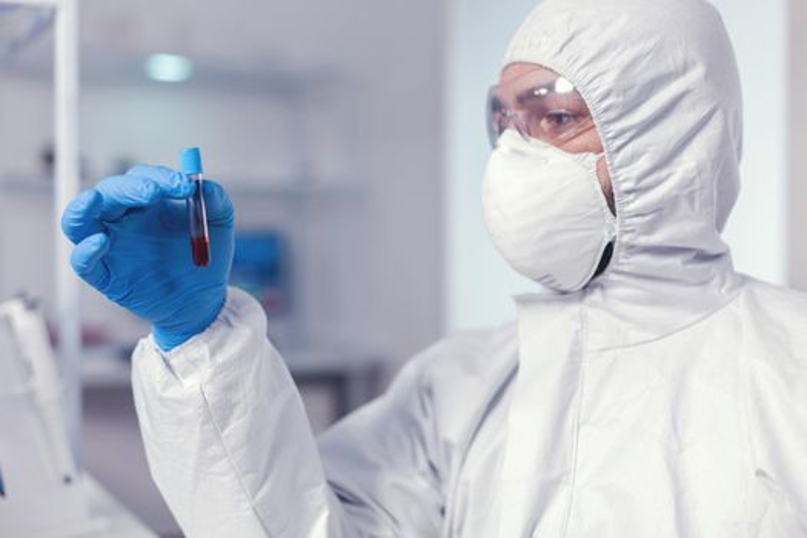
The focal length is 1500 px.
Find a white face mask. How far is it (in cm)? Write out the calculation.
Pixel: (546, 211)
Endpoints: (506, 131), (584, 285)
Apparent size = √((584 − 506)² + (285 − 131)²) = 173 px
Physical size ≈ 13.9 cm
Distance = focal length × physical size / apparent size = 1500 × 13.9 / 173 = 120.5 cm
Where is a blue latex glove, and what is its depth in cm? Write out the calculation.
Pixel: (152, 249)
Endpoints: (97, 185), (212, 320)
Apparent size = √((212 − 97)² + (320 − 185)²) = 177 px
Physical size ≈ 12.9 cm
Distance = focal length × physical size / apparent size = 1500 × 12.9 / 177 = 109.3 cm
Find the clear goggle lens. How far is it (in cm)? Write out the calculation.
Pixel: (537, 108)
Endpoints: (488, 105), (591, 112)
Apparent size = √((591 − 488)² + (112 − 105)²) = 103 px
Physical size ≈ 8.5 cm
Distance = focal length × physical size / apparent size = 1500 × 8.5 / 103 = 123.8 cm
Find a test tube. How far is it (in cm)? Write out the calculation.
Pixel: (195, 208)
Endpoints: (189, 148), (203, 266)
Apparent size = √((203 − 189)² + (266 − 148)²) = 119 px
Physical size ≈ 8.6 cm
Distance = focal length × physical size / apparent size = 1500 × 8.6 / 119 = 108.4 cm
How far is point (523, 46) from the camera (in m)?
1.249
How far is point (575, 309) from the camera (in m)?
1.238
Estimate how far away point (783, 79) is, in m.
1.526
